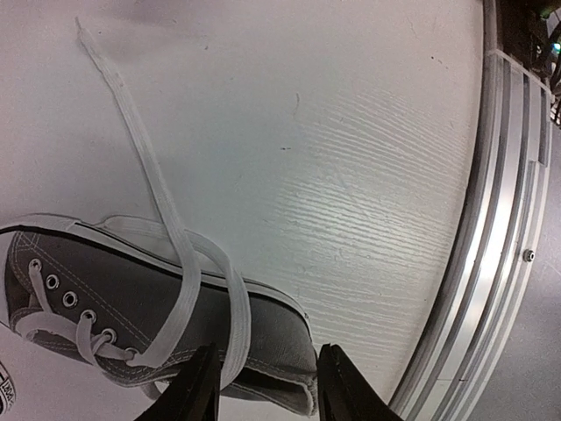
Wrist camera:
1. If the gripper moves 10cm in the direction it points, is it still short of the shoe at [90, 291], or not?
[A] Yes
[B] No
B
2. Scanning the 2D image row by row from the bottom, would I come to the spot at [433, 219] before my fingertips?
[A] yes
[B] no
B
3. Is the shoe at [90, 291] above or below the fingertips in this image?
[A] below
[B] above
B
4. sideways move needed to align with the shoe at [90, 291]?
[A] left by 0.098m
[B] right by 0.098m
A
